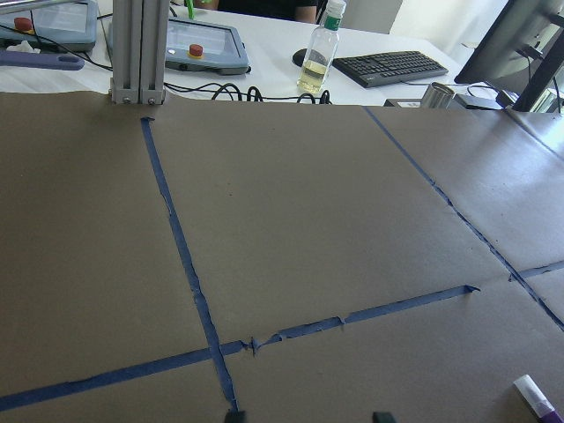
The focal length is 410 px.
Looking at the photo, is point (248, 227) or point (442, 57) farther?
point (442, 57)

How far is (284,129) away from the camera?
62.8cm

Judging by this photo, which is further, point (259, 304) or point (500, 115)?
point (500, 115)

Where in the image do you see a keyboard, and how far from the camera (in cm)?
(397, 66), 118.8 cm

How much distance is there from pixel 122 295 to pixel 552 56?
1.07 metres

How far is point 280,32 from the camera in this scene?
1.21 meters

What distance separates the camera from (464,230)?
559 mm

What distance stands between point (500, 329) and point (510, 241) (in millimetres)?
172

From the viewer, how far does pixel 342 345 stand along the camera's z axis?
1.239ft

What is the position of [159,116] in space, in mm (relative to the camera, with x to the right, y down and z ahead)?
(-168, -133, 563)

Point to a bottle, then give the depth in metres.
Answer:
(317,53), 0.925 metres

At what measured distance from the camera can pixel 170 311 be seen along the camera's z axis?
14.04 inches

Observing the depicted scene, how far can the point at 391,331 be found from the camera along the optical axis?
403mm

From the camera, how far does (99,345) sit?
31.9 centimetres

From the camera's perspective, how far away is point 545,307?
48.8cm

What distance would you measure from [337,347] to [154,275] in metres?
0.18

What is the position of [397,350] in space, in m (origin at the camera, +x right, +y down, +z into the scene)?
(0.109, 0.129, 0.389)

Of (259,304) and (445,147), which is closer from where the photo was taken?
(259,304)
